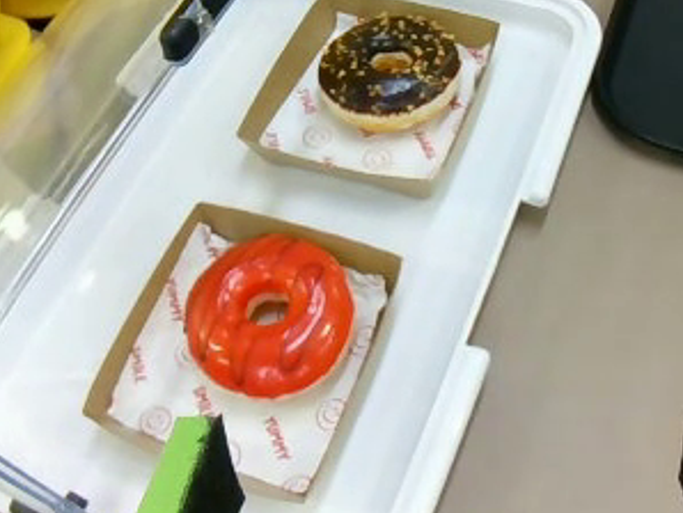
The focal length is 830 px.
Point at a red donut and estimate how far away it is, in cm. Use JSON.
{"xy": [260, 360], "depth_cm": 41.3}
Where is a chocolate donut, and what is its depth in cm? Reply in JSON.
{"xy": [390, 69], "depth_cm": 53.0}
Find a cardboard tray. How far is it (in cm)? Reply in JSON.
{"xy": [477, 33], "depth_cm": 55.7}
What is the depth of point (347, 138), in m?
0.527
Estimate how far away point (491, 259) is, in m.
0.458
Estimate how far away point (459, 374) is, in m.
0.414
